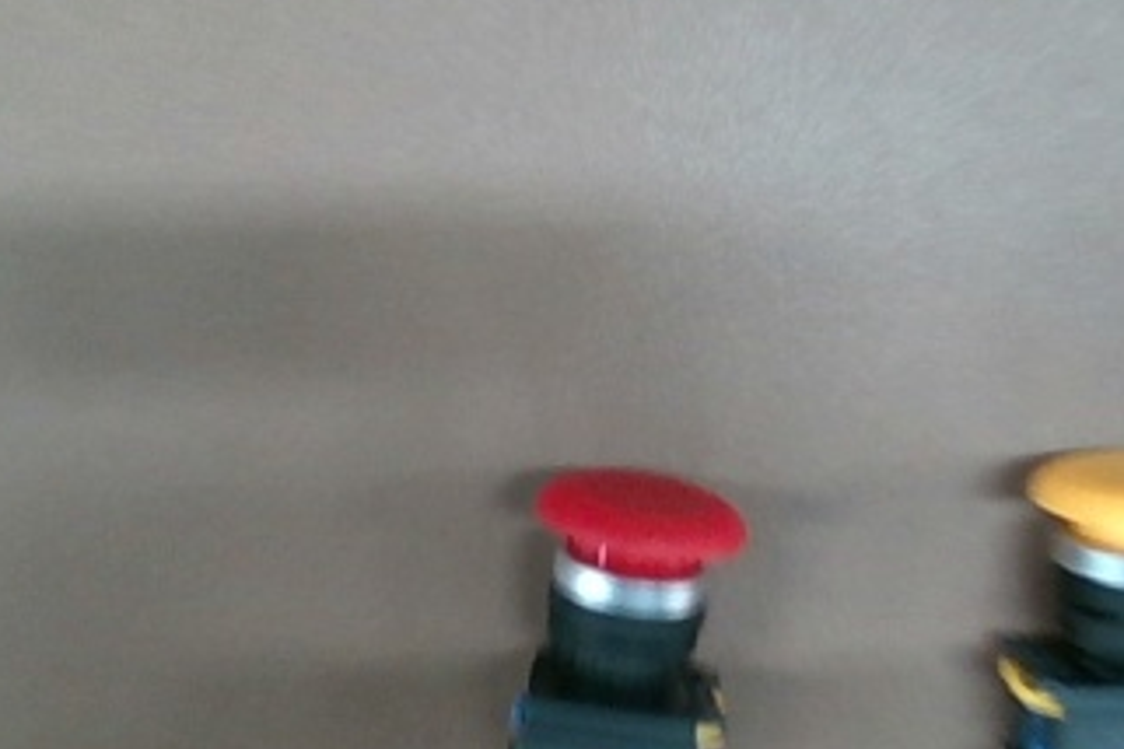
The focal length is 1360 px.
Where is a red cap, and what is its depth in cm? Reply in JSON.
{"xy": [663, 526], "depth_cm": 23.3}
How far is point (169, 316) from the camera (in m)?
0.250
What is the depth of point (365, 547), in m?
0.260
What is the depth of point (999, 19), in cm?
23.7
